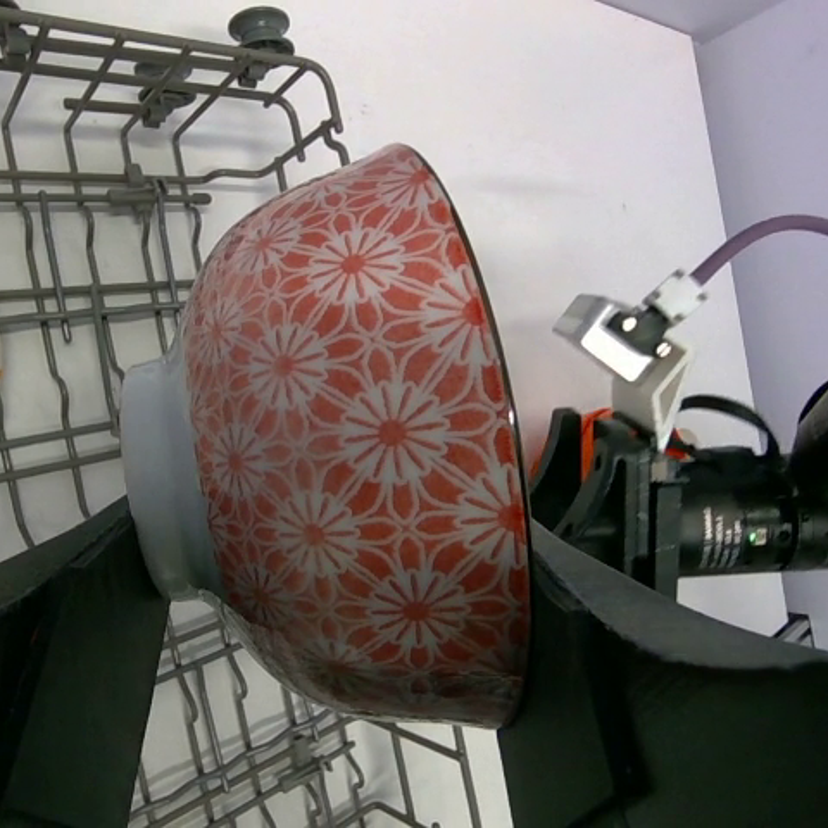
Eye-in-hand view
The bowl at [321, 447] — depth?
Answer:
0.091 m
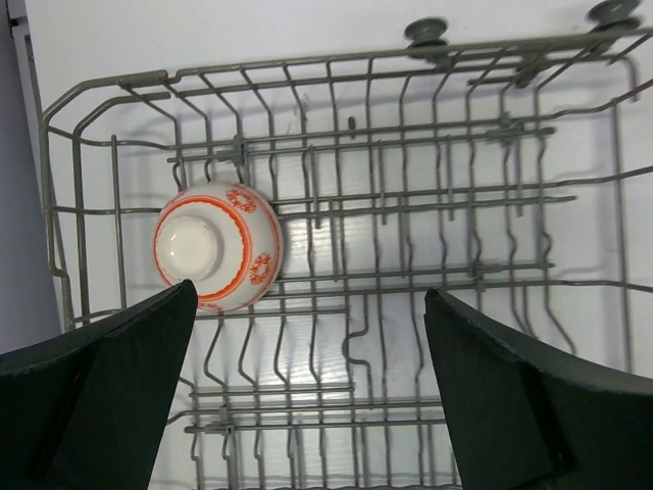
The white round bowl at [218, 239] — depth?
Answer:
0.295 m
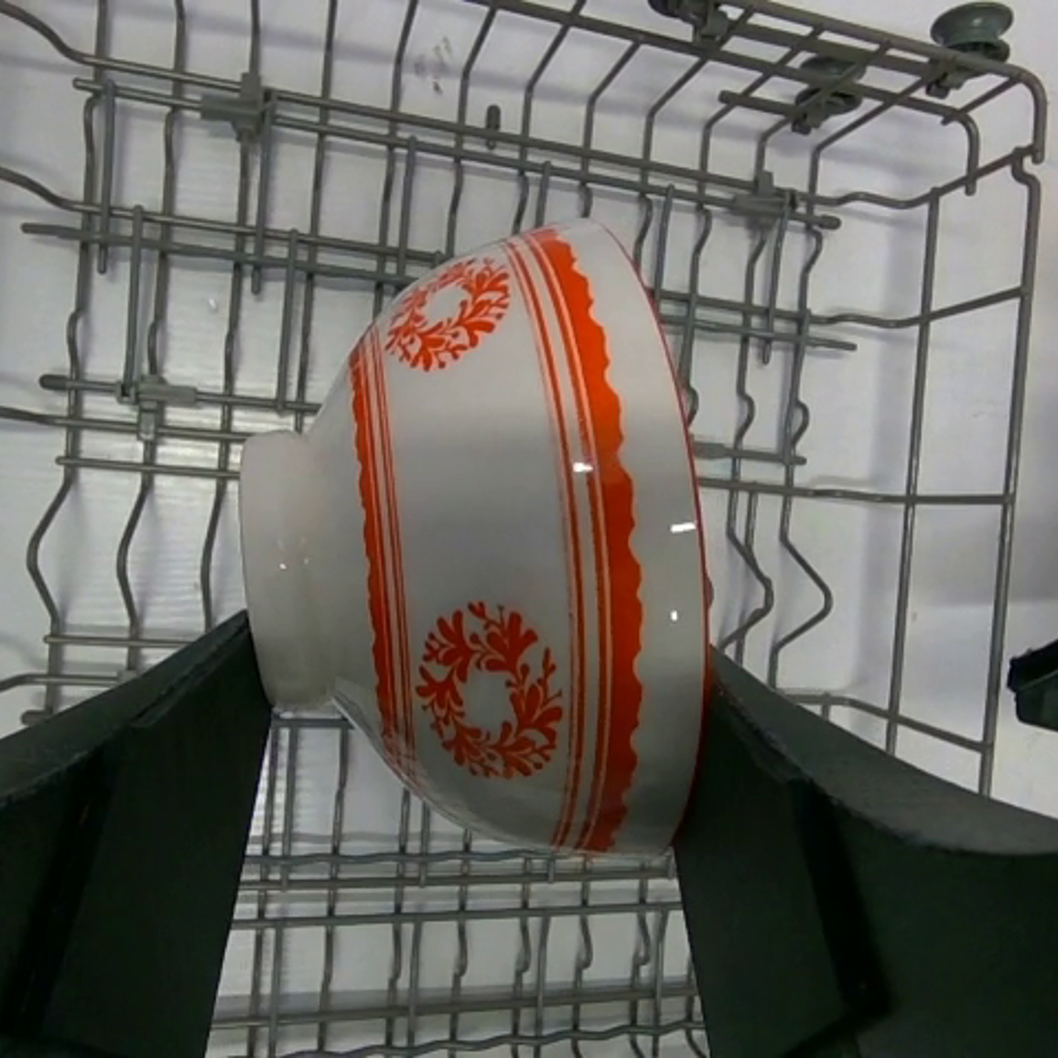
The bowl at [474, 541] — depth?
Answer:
0.111 m
